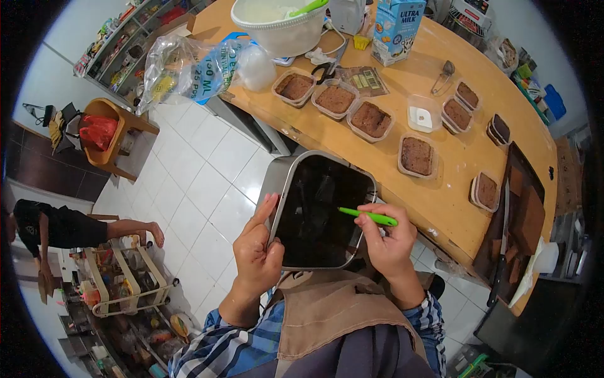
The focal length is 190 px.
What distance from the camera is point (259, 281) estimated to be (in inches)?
8.94

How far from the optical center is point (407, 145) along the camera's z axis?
0.966ft

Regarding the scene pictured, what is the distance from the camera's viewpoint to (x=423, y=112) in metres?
0.336

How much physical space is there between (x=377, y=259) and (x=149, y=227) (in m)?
1.682

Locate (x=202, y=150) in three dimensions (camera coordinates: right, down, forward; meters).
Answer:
(-0.745, -0.287, 1.291)

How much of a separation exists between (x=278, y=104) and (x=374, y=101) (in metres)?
0.202

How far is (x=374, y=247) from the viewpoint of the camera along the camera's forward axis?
0.743ft

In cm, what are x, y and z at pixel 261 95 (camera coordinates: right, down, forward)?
(-9.4, -21.6, 40.3)

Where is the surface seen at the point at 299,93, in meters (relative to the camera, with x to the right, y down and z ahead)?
(-0.004, -0.186, 0.348)

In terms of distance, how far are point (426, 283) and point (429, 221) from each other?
13.50 inches

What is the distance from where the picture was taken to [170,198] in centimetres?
125.0

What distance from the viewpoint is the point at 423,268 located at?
0.904 m

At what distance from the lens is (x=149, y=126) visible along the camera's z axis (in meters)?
1.387

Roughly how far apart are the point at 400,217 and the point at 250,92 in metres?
0.411

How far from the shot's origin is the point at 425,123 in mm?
334

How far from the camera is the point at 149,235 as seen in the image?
1192 millimetres

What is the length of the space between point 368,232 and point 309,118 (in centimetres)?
25.6
